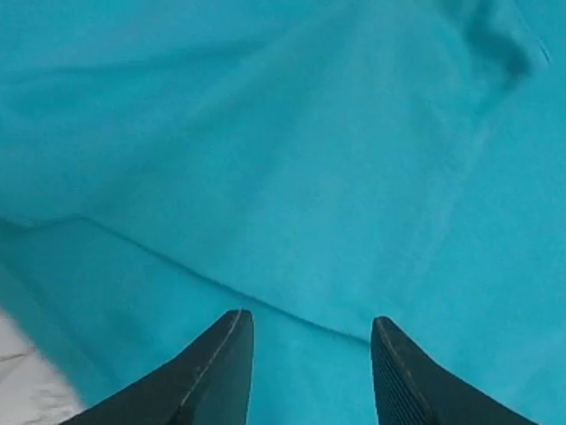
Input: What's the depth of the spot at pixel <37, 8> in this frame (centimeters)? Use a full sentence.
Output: Looking through the camera, the spot at pixel <37, 8> is about 19.4 centimeters away.
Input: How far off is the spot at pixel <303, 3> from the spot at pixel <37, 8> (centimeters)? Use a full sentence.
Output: The vector from the spot at pixel <37, 8> to the spot at pixel <303, 3> has a length of 8.8 centimeters.
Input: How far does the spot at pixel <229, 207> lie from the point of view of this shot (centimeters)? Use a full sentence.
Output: The spot at pixel <229, 207> lies at roughly 22.0 centimeters from the camera.
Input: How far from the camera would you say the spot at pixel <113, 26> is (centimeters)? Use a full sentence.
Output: The z-distance from the camera to the spot at pixel <113, 26> is 20.1 centimeters.
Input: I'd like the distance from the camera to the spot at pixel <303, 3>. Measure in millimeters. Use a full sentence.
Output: The spot at pixel <303, 3> has a depth from the camera of 219 millimeters.
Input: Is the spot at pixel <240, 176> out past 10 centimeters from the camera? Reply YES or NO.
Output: YES
